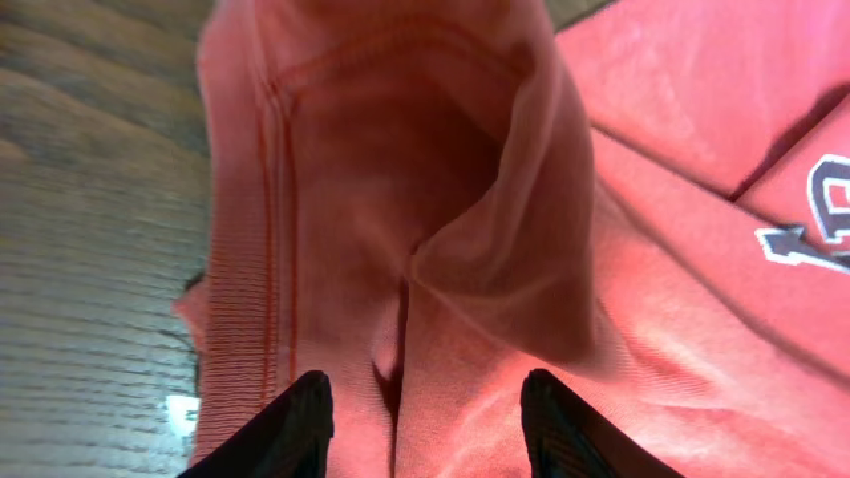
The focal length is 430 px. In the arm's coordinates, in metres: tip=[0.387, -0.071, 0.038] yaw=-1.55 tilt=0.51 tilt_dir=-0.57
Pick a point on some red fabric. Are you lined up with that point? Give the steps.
Red fabric: pixel (417, 213)
Going straight down, the gripper lands at: (384, 342)
Offset right in the image ≈ 0.010 m
Offset up in the image ≈ 0.041 m
Image right, in the arm's axes = (cos(yaw), sin(yaw)) = (cos(-1.55), sin(-1.55)) = (0.021, -1.000)
Image up, in the arm's axes = (-sin(yaw), cos(yaw)) = (1.000, 0.021)
Move = offset right · image right + offset up · image up = 0.010 · (0.021, -1.000) + 0.041 · (1.000, 0.021) = (0.041, -0.009) m
Target = tip + move = (0.387, -0.071) + (0.041, -0.009) = (0.428, -0.080) m
Length of the move = √(0.041² + (-0.009)²) = 0.042 m
Lined up (within 0.02 m)? 0.042 ≥ 0.02, so no
